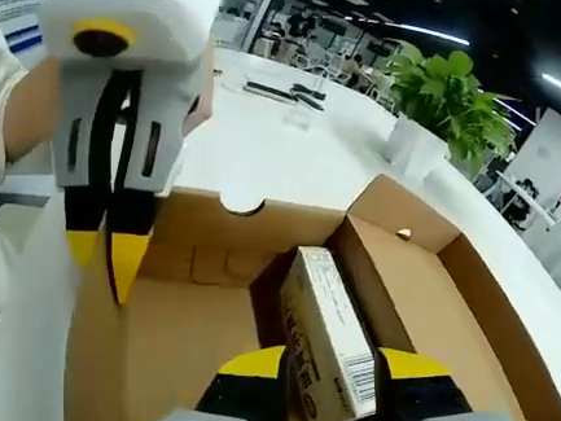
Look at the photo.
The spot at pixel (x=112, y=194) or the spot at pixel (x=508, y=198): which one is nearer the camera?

The spot at pixel (x=112, y=194) is in front.

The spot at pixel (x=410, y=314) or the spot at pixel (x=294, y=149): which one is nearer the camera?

The spot at pixel (x=410, y=314) is in front.

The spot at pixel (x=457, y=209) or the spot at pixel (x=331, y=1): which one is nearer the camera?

The spot at pixel (x=457, y=209) is in front.

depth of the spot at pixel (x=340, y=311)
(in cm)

Roughly 15.3 centimetres.

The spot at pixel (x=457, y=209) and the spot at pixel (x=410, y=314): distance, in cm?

approx 59.7 centimetres

